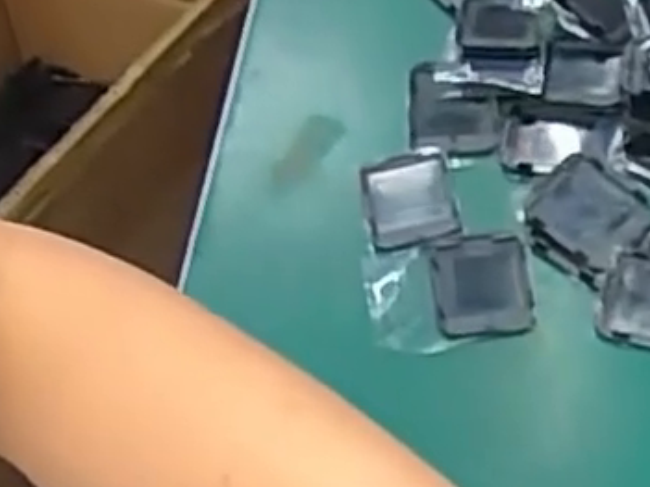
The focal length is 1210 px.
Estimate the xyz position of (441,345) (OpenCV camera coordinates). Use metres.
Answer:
(0.038, 0.033, 0.395)

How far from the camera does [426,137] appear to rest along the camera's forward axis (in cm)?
44.9

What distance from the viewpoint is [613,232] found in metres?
0.405

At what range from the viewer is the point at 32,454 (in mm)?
368

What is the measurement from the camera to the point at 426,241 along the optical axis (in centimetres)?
42.1

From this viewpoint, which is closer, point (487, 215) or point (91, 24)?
point (487, 215)

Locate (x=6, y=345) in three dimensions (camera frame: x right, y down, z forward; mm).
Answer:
(-89, 29, 358)

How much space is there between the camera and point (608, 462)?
0.361 metres

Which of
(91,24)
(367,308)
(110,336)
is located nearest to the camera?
(110,336)

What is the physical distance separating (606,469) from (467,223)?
0.345ft

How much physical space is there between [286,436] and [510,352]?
0.325 feet

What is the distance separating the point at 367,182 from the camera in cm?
44.2

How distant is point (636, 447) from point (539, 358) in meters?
0.045

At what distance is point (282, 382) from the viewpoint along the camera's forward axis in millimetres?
340

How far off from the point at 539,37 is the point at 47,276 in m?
0.213

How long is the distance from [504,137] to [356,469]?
174mm

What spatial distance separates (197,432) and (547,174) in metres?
0.166

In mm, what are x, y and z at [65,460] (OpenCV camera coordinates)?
(-73, 62, 357)

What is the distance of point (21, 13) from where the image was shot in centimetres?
99.1

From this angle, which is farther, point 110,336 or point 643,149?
point 643,149

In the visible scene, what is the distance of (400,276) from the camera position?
16.03 inches

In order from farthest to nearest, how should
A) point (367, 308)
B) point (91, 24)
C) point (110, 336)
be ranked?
point (91, 24) > point (367, 308) > point (110, 336)
